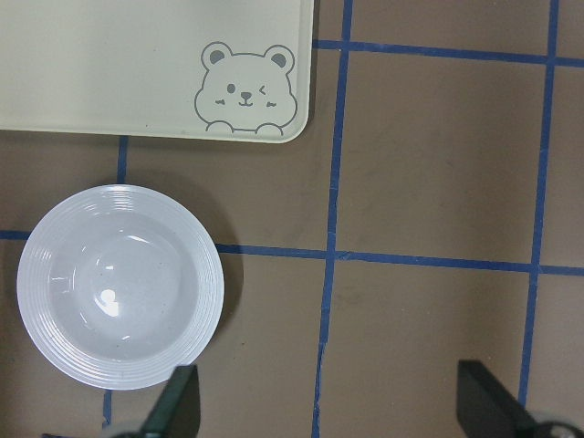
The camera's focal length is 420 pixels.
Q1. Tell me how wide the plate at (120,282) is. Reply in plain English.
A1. 22.1 centimeters, roughly.

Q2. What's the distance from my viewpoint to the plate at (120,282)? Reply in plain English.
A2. Roughly 48.1 centimeters.

